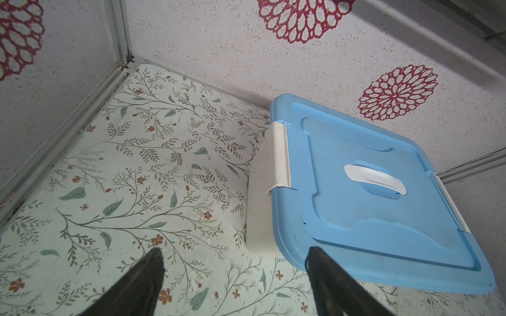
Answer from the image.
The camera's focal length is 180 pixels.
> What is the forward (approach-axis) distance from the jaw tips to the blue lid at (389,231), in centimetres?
9.6 centimetres
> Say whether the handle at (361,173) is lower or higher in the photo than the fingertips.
higher
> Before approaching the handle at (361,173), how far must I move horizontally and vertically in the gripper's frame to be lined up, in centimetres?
18.0 centimetres right / 4.7 centimetres down
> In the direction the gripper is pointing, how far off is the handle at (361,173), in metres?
0.153 metres
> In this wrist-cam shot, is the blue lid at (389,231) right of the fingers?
yes
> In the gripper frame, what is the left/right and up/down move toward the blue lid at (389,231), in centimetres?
19.3 centimetres right / 9.1 centimetres down
